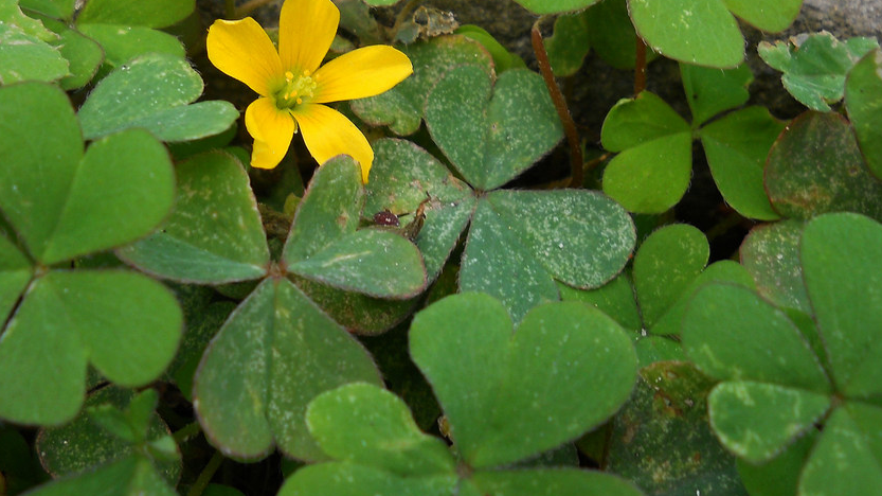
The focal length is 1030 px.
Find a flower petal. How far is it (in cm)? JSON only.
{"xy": [361, 74], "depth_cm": 6.8}
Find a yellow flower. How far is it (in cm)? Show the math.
Pixel: (302, 77)
Endpoints: (216, 21), (374, 154)
Size in pixels = √((374 − 216)² + (154 − 21)²) = 207 px
Physical size ≈ 1.3 cm
Distance = focal length × physical size ÷ size in pixels = 1030 × 1.3 ÷ 207 = 6.5 cm
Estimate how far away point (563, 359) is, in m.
0.054
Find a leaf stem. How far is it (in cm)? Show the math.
Pixel: (559, 108)
Endpoints: (534, 21), (581, 186)
Size in pixels = √((581 − 534)² + (186 − 21)²) = 172 px
Physical size ≈ 1.2 cm
Distance = focal length × physical size ÷ size in pixels = 1030 × 1.2 ÷ 172 = 7.2 cm
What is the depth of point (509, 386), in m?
0.054
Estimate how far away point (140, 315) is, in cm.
5.2
